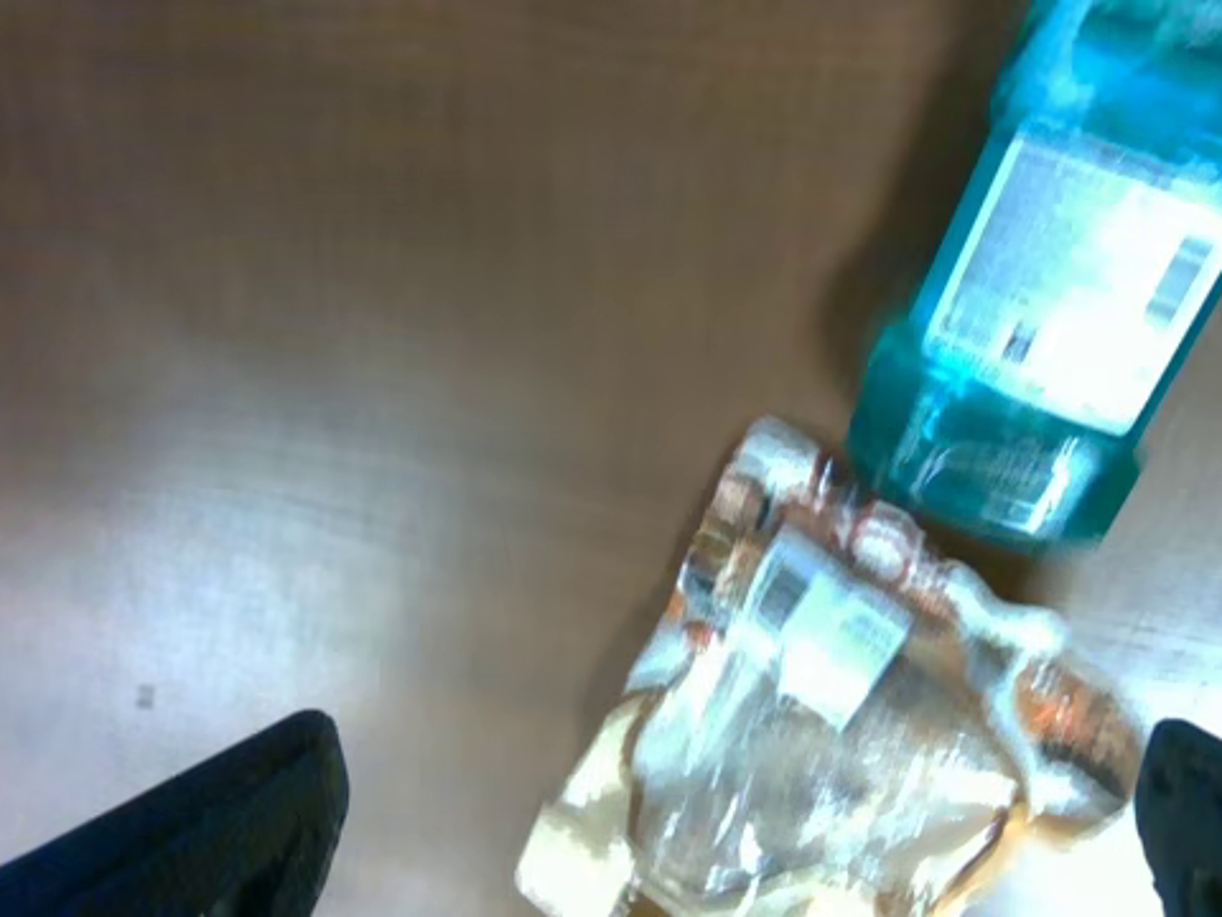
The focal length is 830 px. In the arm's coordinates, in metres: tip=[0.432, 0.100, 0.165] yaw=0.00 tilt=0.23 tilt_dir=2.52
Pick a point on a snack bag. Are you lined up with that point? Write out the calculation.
Snack bag: at (861, 724)
Going straight down, the gripper lands at: (845, 409)
Error right in the picture ≈ 0.011 m
Error up in the picture ≈ -0.091 m
Picture right, in the arm's axes = (cos(yaw), sin(yaw)) = (cos(0.00), sin(0.00)) = (1.000, 0.000)
Picture up, in the arm's axes = (-sin(yaw), cos(yaw)) = (0.000, 1.000)
Move = error right * picture right + error up * picture up = 0.011 * (1.000, 0.000) + (-0.091) * (0.000, 1.000) = (0.011, -0.091) m
New position = tip + move = (0.432, 0.100) + (0.011, -0.091) = (0.443, 0.009) m
Length of the move = sqrt(0.011^2 + (-0.091)^2) = 0.092 m
Lined up (within 0.02 m)? 0.092 >= 0.02, so no
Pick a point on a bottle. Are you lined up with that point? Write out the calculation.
Bottle: at (1172, 100)
Going straight down, the gripper lands at: (845, 409)
Error right in the picture ≈ 0.072 m
Error up in the picture ≈ 0.084 m
Picture right, in the arm's axes = (cos(yaw), sin(yaw)) = (cos(0.00), sin(0.00)) = (1.000, 0.000)
Picture up, in the arm's axes = (-sin(yaw), cos(yaw)) = (0.000, 1.000)
Move = error right * picture right + error up * picture up = 0.072 * (1.000, 0.000) + 0.084 * (0.000, 1.000) = (0.072, 0.084) m
New position = tip + move = (0.432, 0.100) + (0.072, 0.084) = (0.504, 0.184) m
Length of the move = sqrt(0.072^2 + 0.084^2) = 0.111 m
Lined up (within 0.02 m)? 0.111 >= 0.02, so no
